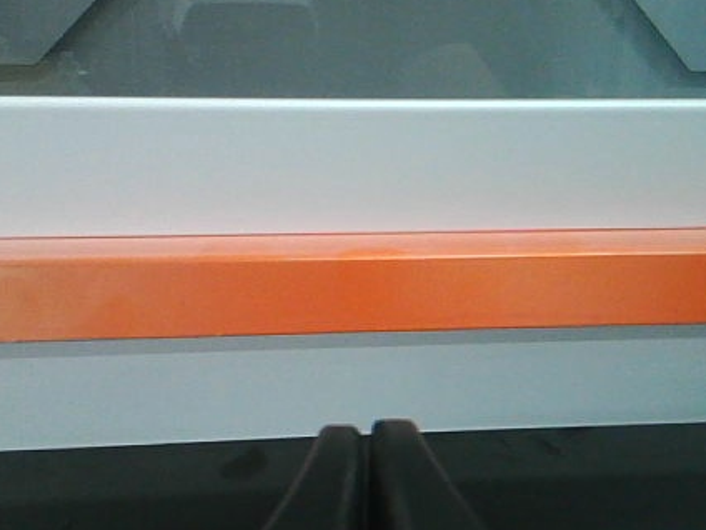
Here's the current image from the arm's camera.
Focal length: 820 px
**Depth of the surface at (183, 239) from the viewer? No need to be exact. Tell me briefly.**
The camera is separated from the surface at (183, 239) by 0.22 m.

**In the actual world, the surface at (541, 122) is how far from the surface at (666, 322)? No need to be exact. Tell me briefly.**
The distance separating the surface at (541, 122) and the surface at (666, 322) is roughly 0.06 m.

**please estimate depth for the surface at (666, 322)
No need to be exact. Tell me briefly.**
From the viewpoint of this photo, the surface at (666, 322) is 0.22 m away.

**How far off is the surface at (601, 254) from the surface at (488, 212)? No need to be exact. Tell me briefly.**
distance from the surface at (488, 212) to the surface at (601, 254) is roughly 0.03 m

